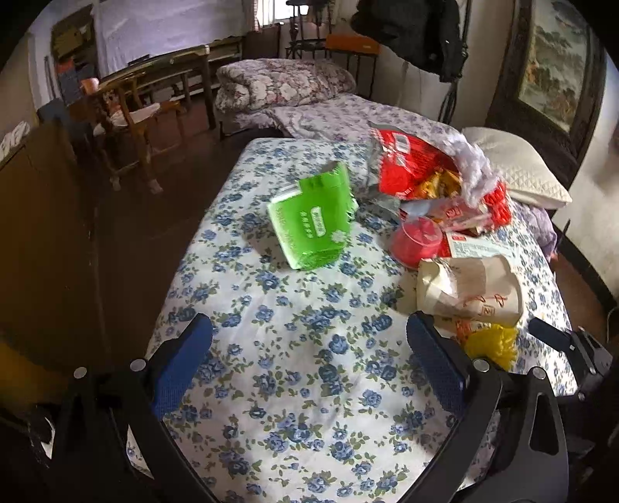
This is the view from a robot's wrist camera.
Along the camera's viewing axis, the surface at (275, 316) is 19 cm out.
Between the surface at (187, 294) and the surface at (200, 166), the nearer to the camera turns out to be the surface at (187, 294).
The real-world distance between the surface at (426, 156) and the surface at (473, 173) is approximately 5 cm.
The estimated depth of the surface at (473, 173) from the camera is 18 cm.
